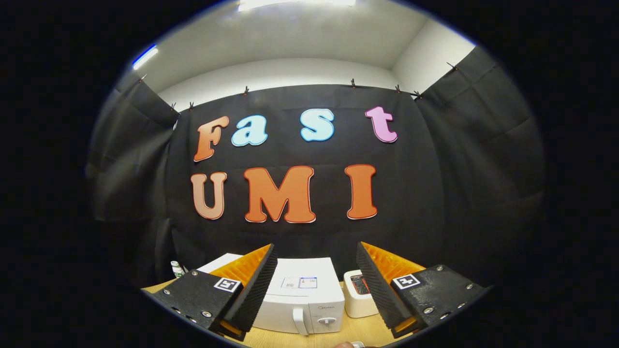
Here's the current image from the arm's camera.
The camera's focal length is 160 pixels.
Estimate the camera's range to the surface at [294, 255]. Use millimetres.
641 millimetres
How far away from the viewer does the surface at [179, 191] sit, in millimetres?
724 millimetres
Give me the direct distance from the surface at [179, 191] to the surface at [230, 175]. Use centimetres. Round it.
43 centimetres
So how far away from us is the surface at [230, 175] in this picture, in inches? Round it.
29 inches
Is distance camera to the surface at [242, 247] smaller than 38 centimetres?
no
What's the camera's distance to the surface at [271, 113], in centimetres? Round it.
81 centimetres
